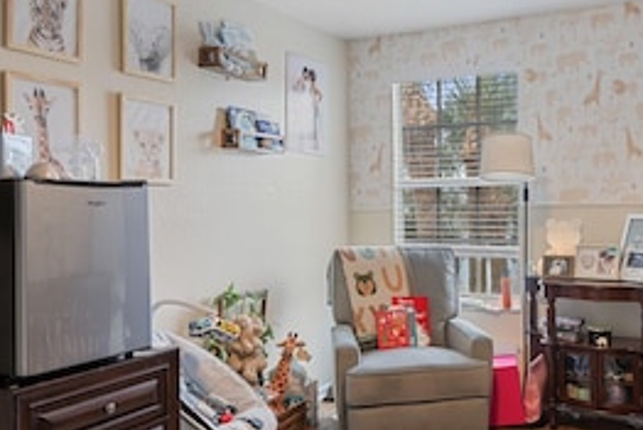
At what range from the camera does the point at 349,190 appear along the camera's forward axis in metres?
4.97

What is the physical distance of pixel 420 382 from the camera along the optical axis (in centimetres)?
332

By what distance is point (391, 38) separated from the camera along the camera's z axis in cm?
478

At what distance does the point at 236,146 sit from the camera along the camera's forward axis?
3806 millimetres

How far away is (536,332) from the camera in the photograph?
3.90 metres

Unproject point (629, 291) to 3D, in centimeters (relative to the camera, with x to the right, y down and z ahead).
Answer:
(170, 42, 337)

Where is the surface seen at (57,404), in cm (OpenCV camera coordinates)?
(-83, 62, 220)

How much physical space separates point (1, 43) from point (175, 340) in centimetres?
136

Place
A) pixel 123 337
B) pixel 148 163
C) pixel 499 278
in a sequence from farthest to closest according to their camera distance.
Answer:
pixel 499 278, pixel 148 163, pixel 123 337

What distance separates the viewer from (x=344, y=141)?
4938mm

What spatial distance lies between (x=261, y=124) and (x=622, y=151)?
221cm

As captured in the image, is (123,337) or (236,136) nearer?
(123,337)

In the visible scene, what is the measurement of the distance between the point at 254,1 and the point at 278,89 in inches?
21.3

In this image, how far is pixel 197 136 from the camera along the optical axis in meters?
3.65

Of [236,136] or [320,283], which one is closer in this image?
[236,136]

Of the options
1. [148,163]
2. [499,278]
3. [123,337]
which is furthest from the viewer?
[499,278]

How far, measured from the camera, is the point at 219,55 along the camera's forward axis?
11.8ft

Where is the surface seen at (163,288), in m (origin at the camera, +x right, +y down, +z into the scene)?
(-0.78, 0.39, 3.42)

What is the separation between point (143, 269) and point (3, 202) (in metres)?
0.55

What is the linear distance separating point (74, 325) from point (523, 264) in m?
2.92

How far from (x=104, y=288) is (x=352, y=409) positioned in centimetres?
149

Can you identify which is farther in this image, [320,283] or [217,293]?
[320,283]

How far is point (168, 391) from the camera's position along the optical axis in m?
2.60
